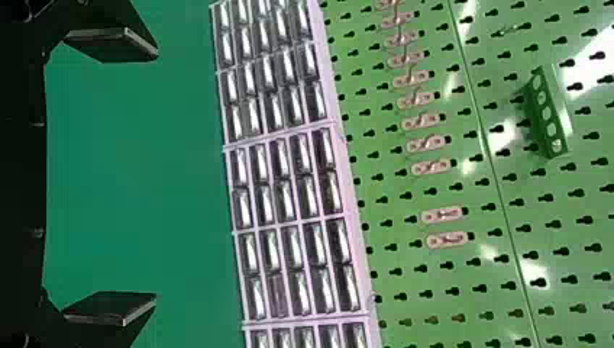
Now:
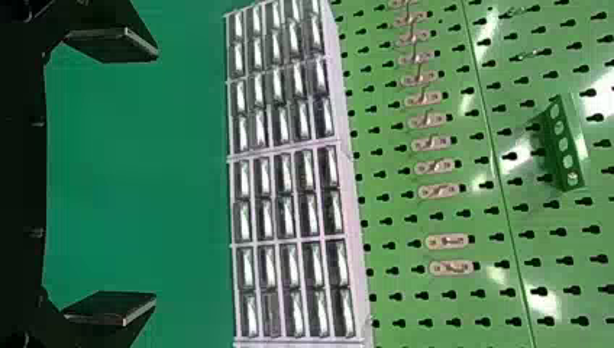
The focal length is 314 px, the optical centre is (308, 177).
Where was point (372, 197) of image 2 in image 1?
[367, 178]
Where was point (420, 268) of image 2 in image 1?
[418, 243]
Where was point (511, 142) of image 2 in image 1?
[498, 115]
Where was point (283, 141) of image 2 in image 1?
[277, 127]
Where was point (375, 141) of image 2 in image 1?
[367, 123]
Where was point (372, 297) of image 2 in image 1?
[373, 274]
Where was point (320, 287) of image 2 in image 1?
[324, 266]
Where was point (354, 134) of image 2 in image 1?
[345, 117]
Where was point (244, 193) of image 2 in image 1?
[242, 181]
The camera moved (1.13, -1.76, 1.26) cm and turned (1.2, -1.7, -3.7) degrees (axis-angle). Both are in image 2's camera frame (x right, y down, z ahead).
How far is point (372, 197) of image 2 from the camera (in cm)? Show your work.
In image 1: (367, 178)
Lens distortion: small
With the camera's turn undone = (367, 178) rotated by (-1.2, 1.7, 3.7) degrees = (376, 189)
Parallax in y = 189 - 197 = -8 px, too small to triangulate
Depth by eye: about 66.6 cm
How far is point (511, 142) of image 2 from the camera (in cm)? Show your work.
In image 1: (498, 115)
Lens distortion: small
With the camera's turn undone = (498, 115) rotated by (-1.2, 1.7, 3.7) degrees = (514, 134)
Parallax in y = 134 - 142 = -8 px, too small to triangulate
Depth by eye: about 60.3 cm
